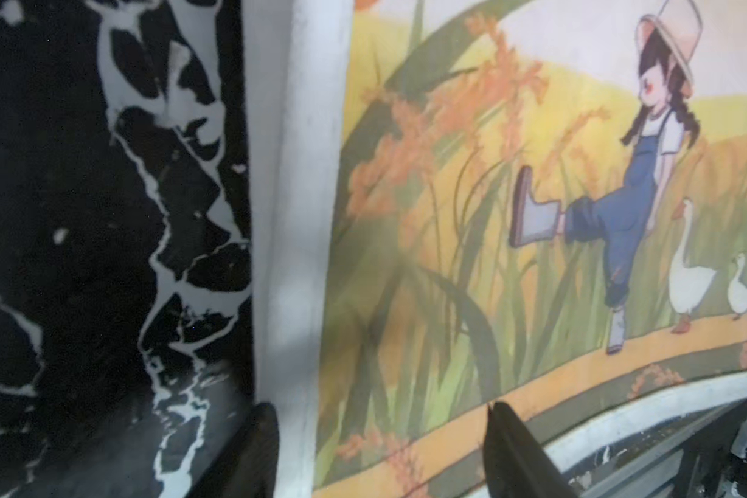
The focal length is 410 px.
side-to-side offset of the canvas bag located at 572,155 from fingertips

It comes to 2.4 inches right.

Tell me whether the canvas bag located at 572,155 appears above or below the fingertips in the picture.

The canvas bag located at 572,155 appears above the fingertips in the picture.

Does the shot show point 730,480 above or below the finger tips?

In the shot, point 730,480 is below the finger tips.

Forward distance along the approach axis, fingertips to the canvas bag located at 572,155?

Roughly 2.5 inches ahead of the tips.

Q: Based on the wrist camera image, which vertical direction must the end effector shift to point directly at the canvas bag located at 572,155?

In the picture, up.

